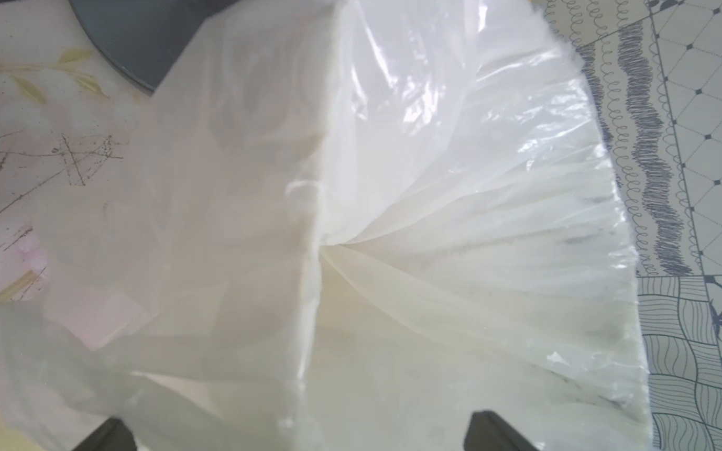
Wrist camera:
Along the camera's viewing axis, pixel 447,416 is 21.9 centimeters out.
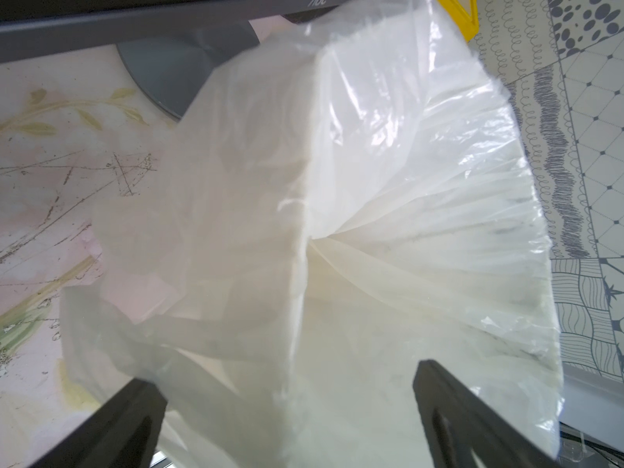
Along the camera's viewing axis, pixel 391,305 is 24.5 centimeters out.
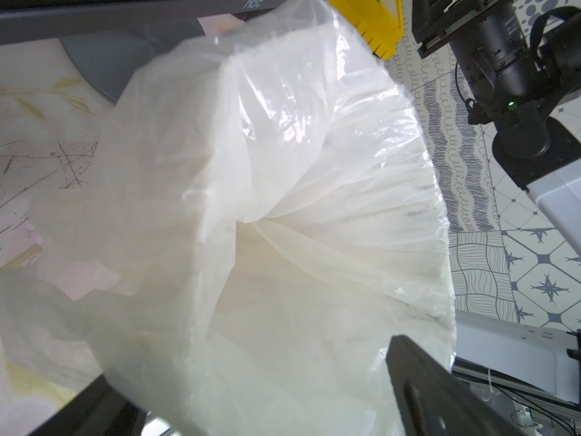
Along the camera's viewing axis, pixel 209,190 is 6.4 centimeters out.
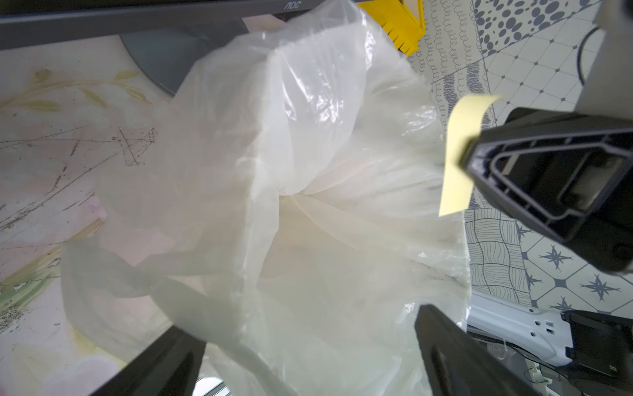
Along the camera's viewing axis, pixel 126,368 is 6.5 centimeters out.
